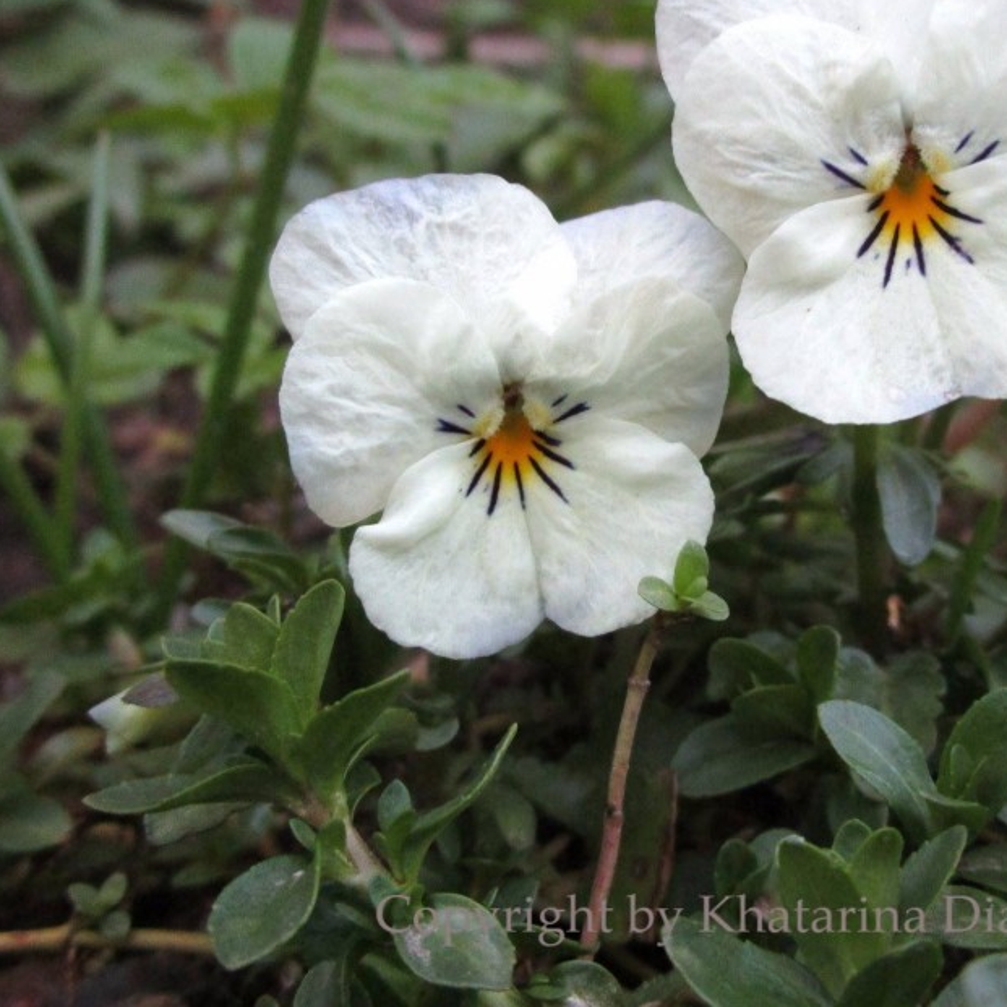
Prompt: What does the flower stem at pixel (618, 784) measure lengthwise? Use centimetres.
Response: close to 1.8 cm

Prompt: Can u tell how long the blade of long grass at pixel (83, 339) is
Use centimetres.
Response: That's around 3.1 cm.

Prompt: Compare the depth of the flower stem at pixel (618, 784) and the blade of long grass at pixel (83, 339); which is closer to the camera?
Response: That's the flower stem.

